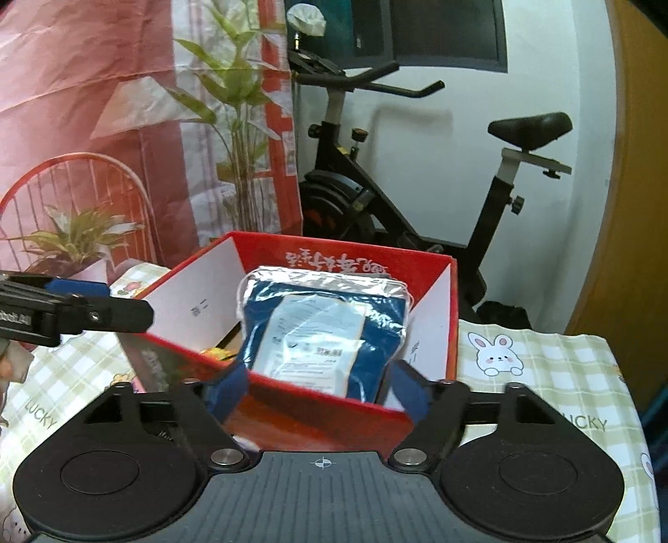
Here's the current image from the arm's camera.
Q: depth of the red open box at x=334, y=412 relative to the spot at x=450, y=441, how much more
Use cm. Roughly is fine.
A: 12 cm
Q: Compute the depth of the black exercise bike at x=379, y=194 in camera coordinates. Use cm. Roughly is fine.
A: 97 cm
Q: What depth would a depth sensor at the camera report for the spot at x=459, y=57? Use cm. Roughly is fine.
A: 88 cm
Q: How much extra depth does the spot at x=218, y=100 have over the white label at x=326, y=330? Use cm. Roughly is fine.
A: 37 cm
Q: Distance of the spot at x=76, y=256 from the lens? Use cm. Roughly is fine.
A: 52 cm
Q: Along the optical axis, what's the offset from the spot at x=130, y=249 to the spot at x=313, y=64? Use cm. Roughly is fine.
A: 24 cm
